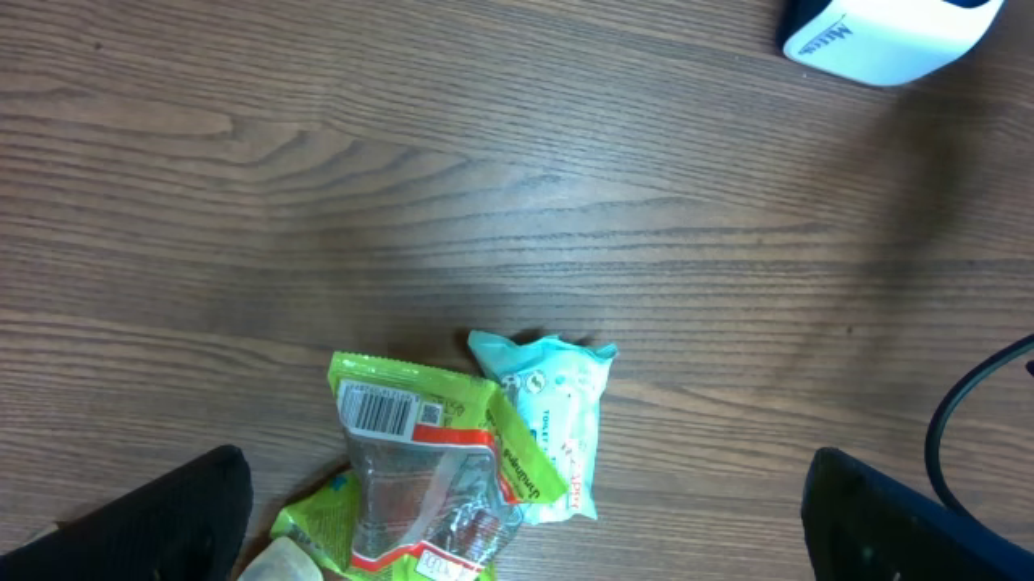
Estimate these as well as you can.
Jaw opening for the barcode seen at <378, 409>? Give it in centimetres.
2.3
